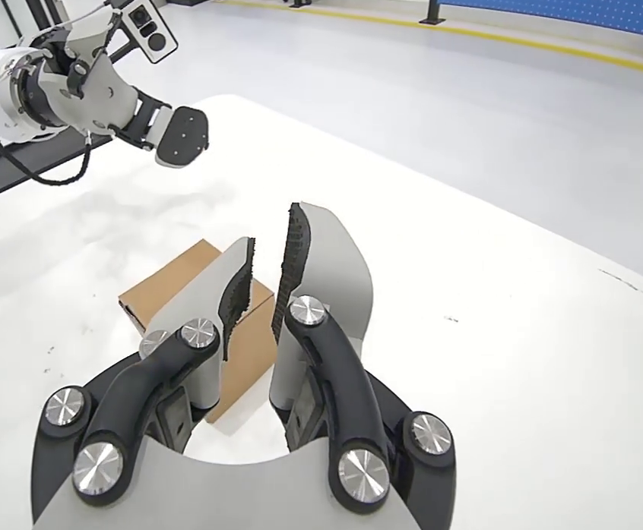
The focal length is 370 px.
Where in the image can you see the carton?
(172, 285)

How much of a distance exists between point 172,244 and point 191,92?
2.065 m

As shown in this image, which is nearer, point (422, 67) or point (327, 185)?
point (327, 185)

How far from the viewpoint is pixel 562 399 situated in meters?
0.282

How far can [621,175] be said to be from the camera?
4.798 ft

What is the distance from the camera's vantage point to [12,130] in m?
0.280

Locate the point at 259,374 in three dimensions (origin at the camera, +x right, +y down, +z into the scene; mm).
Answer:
(-50, 85, 291)

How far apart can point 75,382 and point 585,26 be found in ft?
10.323

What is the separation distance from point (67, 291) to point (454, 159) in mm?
1493

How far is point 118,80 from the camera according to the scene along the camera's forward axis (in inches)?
10.33

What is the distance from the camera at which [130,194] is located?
0.448 metres

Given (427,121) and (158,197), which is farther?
(427,121)

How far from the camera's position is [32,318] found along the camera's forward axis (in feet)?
1.074

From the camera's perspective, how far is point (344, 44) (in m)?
2.435

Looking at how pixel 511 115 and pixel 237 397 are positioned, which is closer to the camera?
pixel 237 397

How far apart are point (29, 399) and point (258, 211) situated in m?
0.281

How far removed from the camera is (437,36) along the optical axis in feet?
8.041

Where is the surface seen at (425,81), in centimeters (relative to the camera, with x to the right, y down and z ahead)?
(55.9, -99.4, 201.0)
